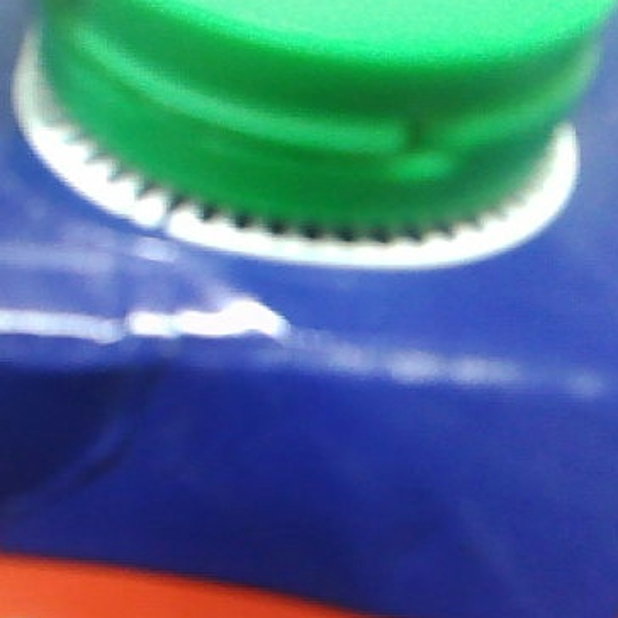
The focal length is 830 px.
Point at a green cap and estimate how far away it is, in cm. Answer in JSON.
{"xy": [309, 68], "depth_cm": 3.3}
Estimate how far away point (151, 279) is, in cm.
3.4
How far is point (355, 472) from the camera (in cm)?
3.3
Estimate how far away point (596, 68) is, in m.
0.041
